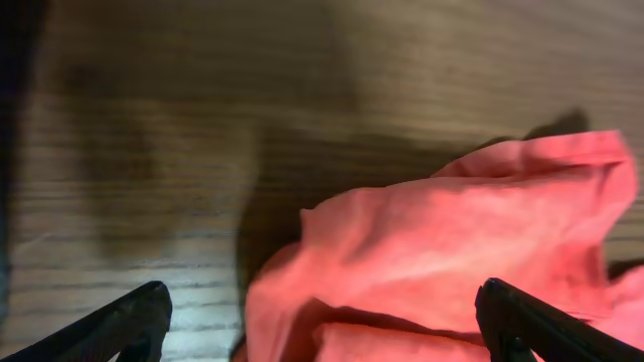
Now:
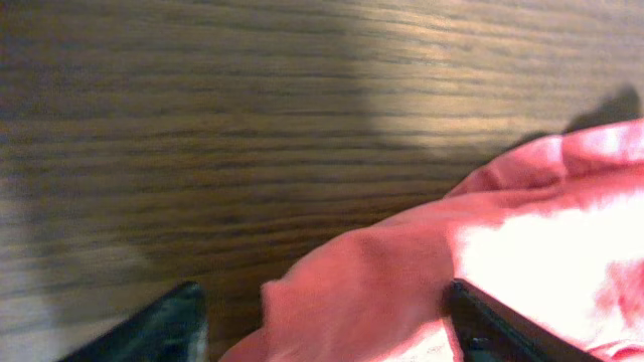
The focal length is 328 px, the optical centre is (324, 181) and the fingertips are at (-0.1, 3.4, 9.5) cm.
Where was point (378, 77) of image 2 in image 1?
[377, 87]
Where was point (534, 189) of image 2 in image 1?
[496, 178]
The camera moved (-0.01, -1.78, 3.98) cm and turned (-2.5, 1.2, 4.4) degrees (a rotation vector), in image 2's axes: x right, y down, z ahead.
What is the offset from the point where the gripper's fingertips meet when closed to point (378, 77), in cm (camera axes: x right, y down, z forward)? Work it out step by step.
In image 1: (377, 87)
Lens distortion: small, but the parallax is too slight for a reliable depth
Depth: about 11.6 cm
Right of the camera = (x - centre x) * depth / focal length = (378 - 324) * 11.6 / 328 = 1.9 cm
Down from the camera = (y - centre y) * depth / focal length = (77 - 181) * 11.6 / 328 = -3.7 cm
Offset = (right, down, depth) - fingertips = (1.9, -3.7, 11.6) - (-0.1, 3.4, 9.5) = (2.0, -7.1, 2.1) cm
Between the fingers? no
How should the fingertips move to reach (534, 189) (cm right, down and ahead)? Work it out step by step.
In image 1: (496, 178)
Lens distortion: small
Without the rotation = (496, 178) rotated by (2.5, -1.2, -4.4) degrees = (486, 151)
Parallax in x = 486 - 534 = -48 px
Pixels from centre = 486 - 324 = 162 px
Depth = (focal length * move right - pixels from centre * move ahead) / parallax = (328 * (-0.01) - 162 * 3.98) / (-48) = (-3.28 - 644.76) / (-48) = -648.04 / (-48) = 13.5 cm
Right of the camera: about 8.8 cm
Down from the camera: about 0.3 cm
Offset = (right, down, depth) - fingertips = (8.8, 0.3, 13.5) - (-0.1, 3.4, 9.5) = (8.9, -3.1, 4.0) cm
Between the fingers? no
